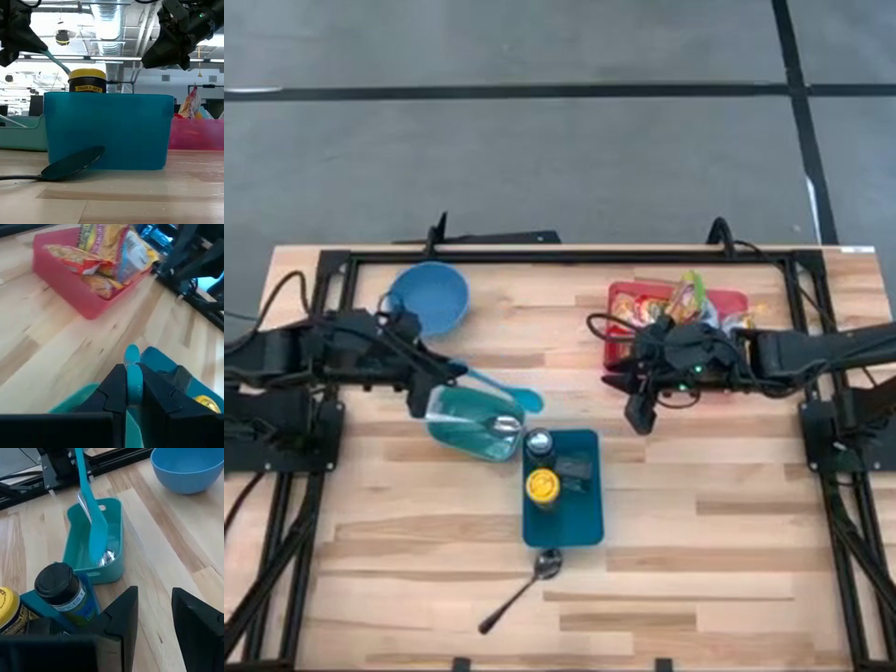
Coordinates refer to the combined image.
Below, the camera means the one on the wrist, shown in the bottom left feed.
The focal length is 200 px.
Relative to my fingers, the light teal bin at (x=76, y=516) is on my left.
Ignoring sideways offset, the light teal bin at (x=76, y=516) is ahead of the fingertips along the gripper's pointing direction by 29cm.
